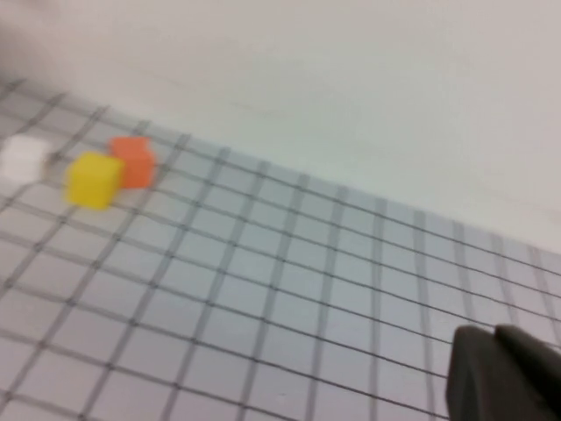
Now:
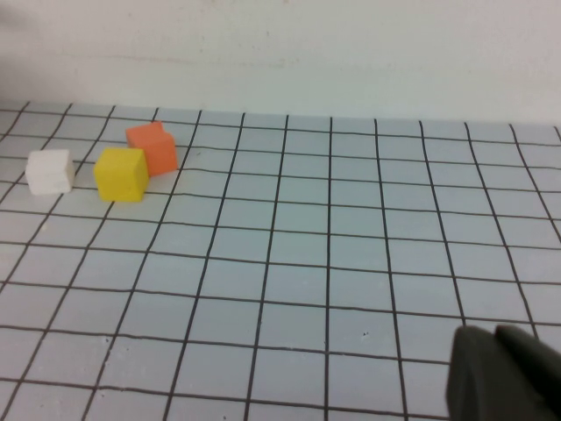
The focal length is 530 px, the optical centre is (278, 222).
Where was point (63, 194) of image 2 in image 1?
[32, 184]
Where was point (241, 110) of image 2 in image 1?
[226, 145]
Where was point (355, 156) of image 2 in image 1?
[319, 220]
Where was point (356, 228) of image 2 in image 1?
[301, 290]
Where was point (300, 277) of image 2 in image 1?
[236, 326]
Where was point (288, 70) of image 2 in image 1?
[279, 124]
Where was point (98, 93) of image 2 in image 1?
[93, 92]
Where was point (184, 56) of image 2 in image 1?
[185, 83]
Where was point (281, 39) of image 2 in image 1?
[280, 94]
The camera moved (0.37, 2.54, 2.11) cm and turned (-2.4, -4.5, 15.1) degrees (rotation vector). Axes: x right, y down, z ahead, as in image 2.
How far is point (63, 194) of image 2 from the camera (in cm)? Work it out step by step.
Match in image 1: (32, 184)
Lens distortion: small
Without the rotation = (32, 184) rotated by (2.4, 4.5, -15.1) degrees = (76, 222)
Parallax in y = 222 - 194 = 28 px
Pixels from centre = 222 - 222 = 0 px
Depth = (focal length × move down - pixels from centre × move ahead) / parallax = (530 × 2.54 - 0 × 2.11) / 28 = (1346.2 - 0) / 28 = 1346.2 / 28 = 48.1 cm
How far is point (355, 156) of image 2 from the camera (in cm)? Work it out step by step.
Match in image 1: (319, 220)
Lens distortion: small
Without the rotation = (319, 220) rotated by (2.4, 4.5, -15.1) degrees = (356, 182)
Parallax in y = 182 - 156 = 26 px
Pixels from centre = 182 - 222 = -40 px
Depth = (focal length × move down - pixels from centre × move ahead) / parallax = (530 × 2.54 - (-40) × 2.11) / 26 = (1346.2 - (-84.4)) / 26 = 1430.6 / 26 = 55.0 cm
